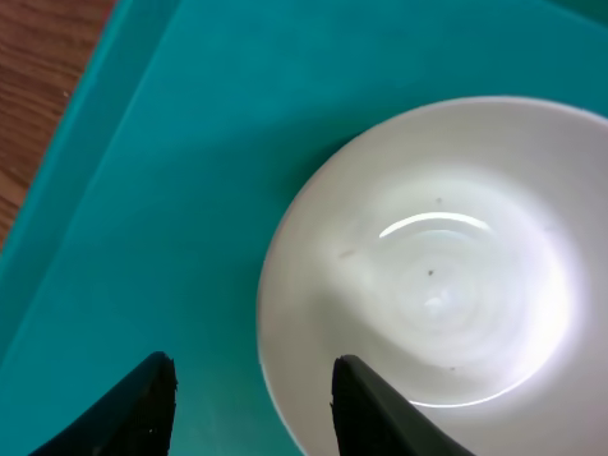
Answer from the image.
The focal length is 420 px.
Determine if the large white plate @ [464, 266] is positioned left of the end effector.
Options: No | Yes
No
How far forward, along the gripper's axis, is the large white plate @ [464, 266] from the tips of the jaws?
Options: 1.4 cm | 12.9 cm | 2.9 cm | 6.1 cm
6.1 cm
